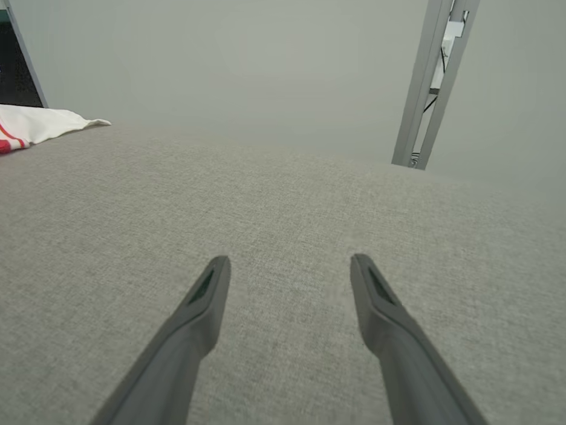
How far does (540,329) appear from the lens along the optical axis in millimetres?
126

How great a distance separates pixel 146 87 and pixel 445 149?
2.193 ft

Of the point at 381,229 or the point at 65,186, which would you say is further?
the point at 65,186

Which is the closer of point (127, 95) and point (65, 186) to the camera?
point (65, 186)

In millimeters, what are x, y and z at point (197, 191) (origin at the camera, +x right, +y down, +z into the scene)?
(-64, -16, 224)

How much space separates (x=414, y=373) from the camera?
0.062m

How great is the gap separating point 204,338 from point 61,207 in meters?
0.180

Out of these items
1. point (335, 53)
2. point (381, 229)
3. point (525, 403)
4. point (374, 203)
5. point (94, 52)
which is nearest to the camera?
point (525, 403)

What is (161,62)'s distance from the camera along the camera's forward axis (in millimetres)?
678

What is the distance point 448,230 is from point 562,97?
17.92 inches

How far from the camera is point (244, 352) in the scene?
4.44 inches

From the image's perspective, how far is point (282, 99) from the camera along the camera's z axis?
2.025ft

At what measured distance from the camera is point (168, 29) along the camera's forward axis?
0.637 metres

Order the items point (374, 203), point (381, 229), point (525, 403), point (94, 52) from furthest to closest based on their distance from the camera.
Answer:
point (94, 52) > point (374, 203) > point (381, 229) > point (525, 403)

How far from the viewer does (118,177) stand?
24.1cm

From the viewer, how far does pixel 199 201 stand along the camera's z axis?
0.687 ft

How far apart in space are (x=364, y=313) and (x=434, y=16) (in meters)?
0.553

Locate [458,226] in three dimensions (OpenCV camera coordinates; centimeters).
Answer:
(11.7, 1.0, 19.7)

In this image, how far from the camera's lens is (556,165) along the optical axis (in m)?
0.492

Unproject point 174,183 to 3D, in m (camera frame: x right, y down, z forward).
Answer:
(-0.084, -0.022, 0.234)

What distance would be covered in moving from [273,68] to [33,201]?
1.631ft

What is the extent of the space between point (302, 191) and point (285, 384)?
150 mm

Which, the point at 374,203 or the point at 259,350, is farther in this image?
the point at 374,203
